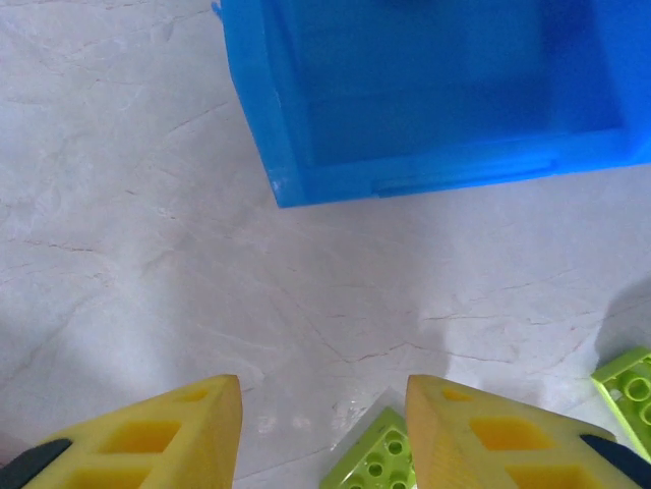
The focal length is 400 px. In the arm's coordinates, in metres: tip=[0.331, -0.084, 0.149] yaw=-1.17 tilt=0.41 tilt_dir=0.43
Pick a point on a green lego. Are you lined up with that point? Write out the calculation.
Green lego: pixel (378, 459)
Going straight down, the gripper lands at: (324, 299)
Error right in the image ≈ 0.028 m
Error up in the image ≈ -0.083 m
Image right, in the arm's axes = (cos(yaw), sin(yaw)) = (cos(-1.17), sin(-1.17)) = (0.390, -0.921)
Image up, in the arm's axes = (-sin(yaw), cos(yaw)) = (0.921, 0.390)
Move = error right × image right + error up × image up = 0.028 × (0.390, -0.921) + (-0.083) × (0.921, 0.390) = (-0.066, -0.058) m
Target = tip + move = (0.331, -0.084) + (-0.066, -0.058) = (0.265, -0.142) m
Distance to move = √((-0.066)² + (-0.058)²) = 0.088 m
Lined up (within 0.02 m)? 0.088 ≥ 0.02, so no
